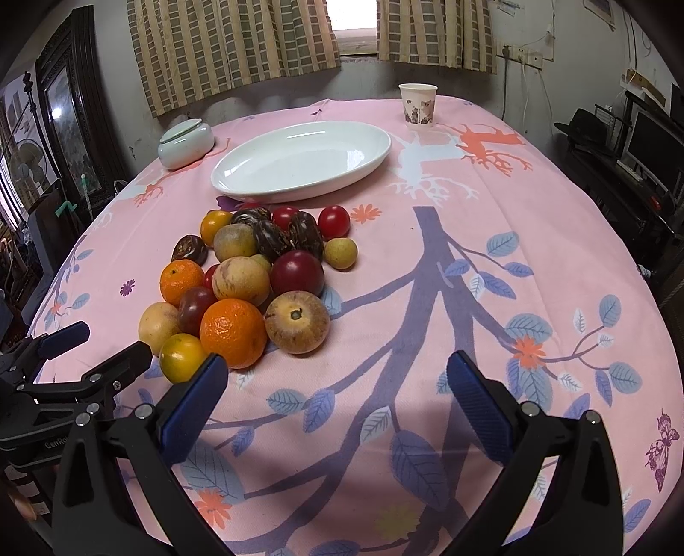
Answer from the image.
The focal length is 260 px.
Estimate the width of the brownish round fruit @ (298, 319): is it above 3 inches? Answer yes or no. no
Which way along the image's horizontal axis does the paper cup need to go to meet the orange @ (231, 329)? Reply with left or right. left
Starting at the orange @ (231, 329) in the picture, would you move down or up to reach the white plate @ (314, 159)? up
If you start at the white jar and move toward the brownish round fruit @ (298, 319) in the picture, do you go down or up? down
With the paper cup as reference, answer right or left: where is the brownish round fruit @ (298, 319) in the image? left
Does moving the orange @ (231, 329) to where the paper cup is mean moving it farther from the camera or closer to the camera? farther
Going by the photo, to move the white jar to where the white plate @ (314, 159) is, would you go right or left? right
